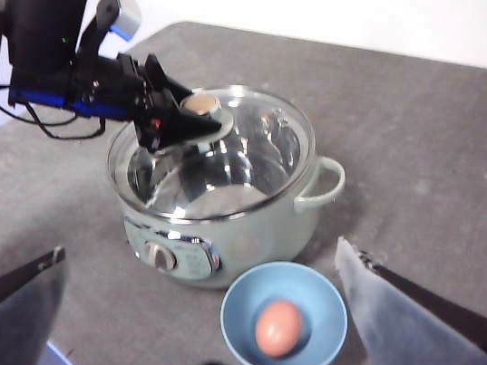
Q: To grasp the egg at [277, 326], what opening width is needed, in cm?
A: 4.4 cm
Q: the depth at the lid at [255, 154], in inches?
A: 22.1 in
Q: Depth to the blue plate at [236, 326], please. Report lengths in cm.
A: 41.8 cm
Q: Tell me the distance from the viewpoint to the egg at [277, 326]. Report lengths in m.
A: 0.404 m
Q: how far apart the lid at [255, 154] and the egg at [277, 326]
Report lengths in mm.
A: 239 mm
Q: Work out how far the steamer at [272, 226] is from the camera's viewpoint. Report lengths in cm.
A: 41.8 cm
